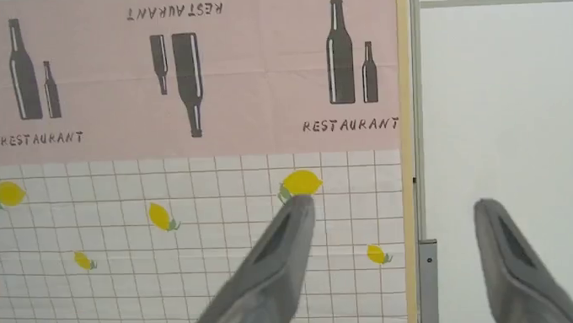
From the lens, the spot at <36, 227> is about 94.7 cm away.
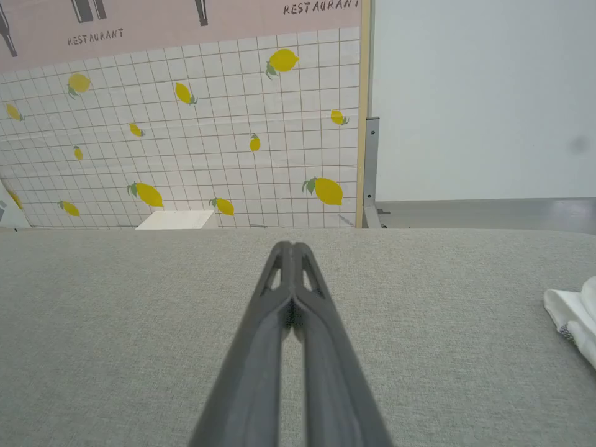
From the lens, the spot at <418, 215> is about 110.6 cm away.
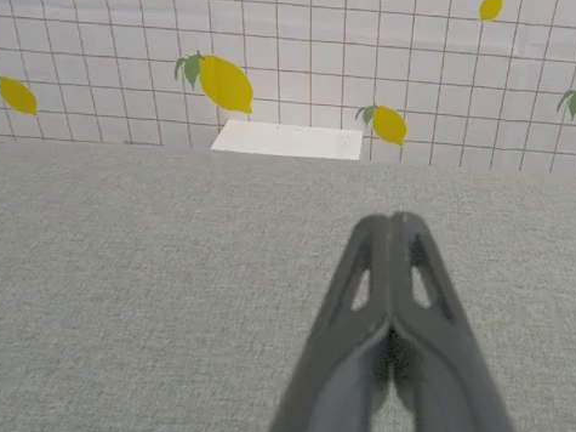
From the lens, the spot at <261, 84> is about 93.1 cm away.
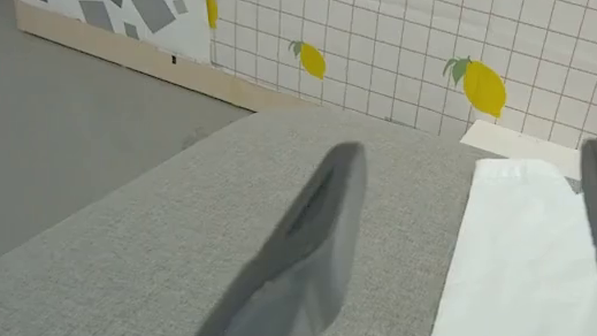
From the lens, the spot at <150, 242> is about 35.6 cm away.
